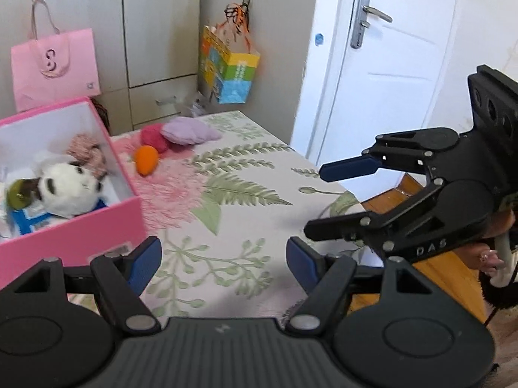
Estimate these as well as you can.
### If you reflected this image in a mirror held along its bottom edge, would the reflection show the white door at (386, 57) to the right or left of the red plush ball at (154, 135)?
right

### To centre the orange plush at (147, 159) by trimming the frame, which side should I trim, left or right?
right

### Towing the white panda plush at (68, 188) and the lilac plush at (190, 130) away from the lens together, is the white panda plush at (68, 188) the trailing one?
yes

### Suppose one were moved onto the camera's line of sight to the other, both keeping their distances. Which of the orange plush at (147, 159) or the white door at (386, 57) would do the blocking?
the orange plush

